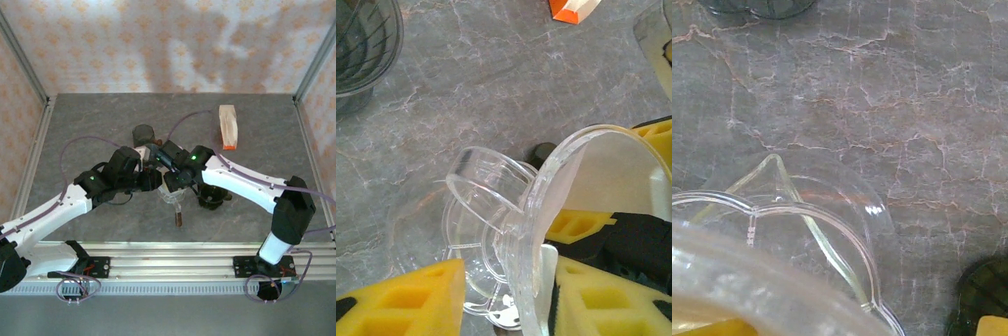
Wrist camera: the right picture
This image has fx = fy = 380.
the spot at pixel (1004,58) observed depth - 22 cm
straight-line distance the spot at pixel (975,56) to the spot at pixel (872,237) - 12 cm
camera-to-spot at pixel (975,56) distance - 22 cm
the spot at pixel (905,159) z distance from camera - 22 cm
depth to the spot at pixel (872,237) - 22 cm
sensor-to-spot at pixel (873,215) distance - 22 cm
